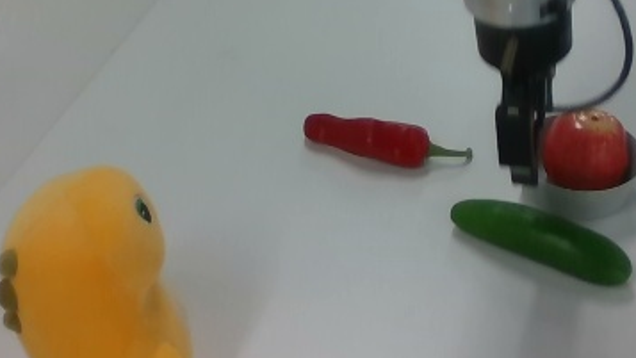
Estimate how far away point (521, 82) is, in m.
0.856
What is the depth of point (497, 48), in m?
0.844
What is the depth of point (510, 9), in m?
0.802
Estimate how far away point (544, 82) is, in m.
0.876
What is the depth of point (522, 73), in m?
0.850
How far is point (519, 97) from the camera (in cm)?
85.9
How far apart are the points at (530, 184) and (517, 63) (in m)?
0.119
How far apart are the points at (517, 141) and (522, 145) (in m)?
0.005
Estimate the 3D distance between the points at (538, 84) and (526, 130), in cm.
5.1
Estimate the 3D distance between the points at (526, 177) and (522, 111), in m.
0.082
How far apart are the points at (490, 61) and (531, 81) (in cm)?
3.6
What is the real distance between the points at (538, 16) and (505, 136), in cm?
10.5
